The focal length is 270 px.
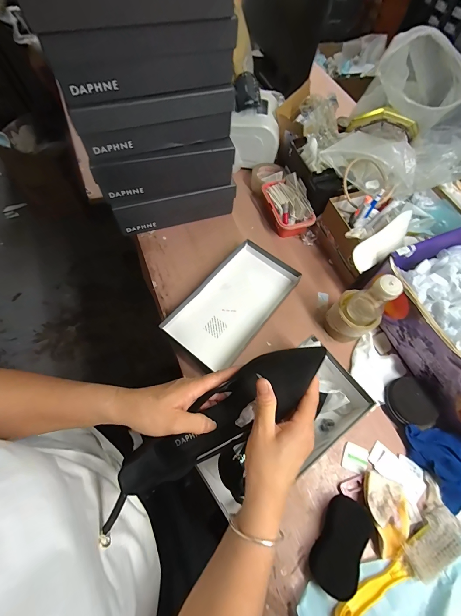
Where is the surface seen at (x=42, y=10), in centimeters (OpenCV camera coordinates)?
(-27.0, -42.7, 39.4)

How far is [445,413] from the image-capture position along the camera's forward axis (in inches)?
20.17

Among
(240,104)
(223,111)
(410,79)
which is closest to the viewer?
(223,111)

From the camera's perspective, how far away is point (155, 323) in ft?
4.458

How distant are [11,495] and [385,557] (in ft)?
1.728

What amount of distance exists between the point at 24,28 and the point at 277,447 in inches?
58.56

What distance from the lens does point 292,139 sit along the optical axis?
75.0 cm

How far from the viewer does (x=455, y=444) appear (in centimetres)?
48.4

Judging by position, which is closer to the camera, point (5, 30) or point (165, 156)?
point (165, 156)

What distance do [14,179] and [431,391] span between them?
75.88 inches

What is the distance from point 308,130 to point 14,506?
2.915 feet

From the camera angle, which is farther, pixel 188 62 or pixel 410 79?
pixel 410 79

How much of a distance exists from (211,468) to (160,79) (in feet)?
2.357

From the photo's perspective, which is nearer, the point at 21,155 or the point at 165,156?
the point at 165,156

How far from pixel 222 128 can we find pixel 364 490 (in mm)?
740

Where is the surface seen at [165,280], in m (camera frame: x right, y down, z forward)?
(-0.154, -0.066, 0.647)

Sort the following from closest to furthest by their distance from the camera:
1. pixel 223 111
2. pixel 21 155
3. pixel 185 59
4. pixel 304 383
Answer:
pixel 304 383 → pixel 185 59 → pixel 223 111 → pixel 21 155

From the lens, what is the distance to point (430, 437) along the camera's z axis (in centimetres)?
50.1

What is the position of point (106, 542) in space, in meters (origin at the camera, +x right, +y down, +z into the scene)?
(-0.128, 0.240, 0.281)

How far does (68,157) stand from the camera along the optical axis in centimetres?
131.5

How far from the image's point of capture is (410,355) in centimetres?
55.5

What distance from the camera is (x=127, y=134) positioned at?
512 millimetres

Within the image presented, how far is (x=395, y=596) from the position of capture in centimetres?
42.2
